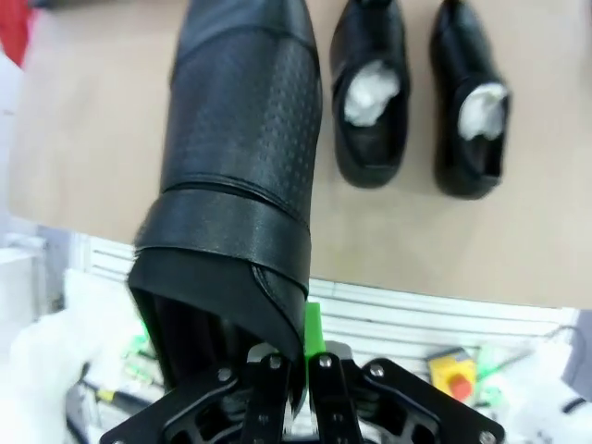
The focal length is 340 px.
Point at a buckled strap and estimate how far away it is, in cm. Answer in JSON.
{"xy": [204, 221], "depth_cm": 10.4}
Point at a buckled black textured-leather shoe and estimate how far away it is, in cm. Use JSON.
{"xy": [368, 55], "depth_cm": 30.0}
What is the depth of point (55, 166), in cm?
42.8
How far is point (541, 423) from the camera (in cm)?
35.3
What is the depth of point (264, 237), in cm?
10.7
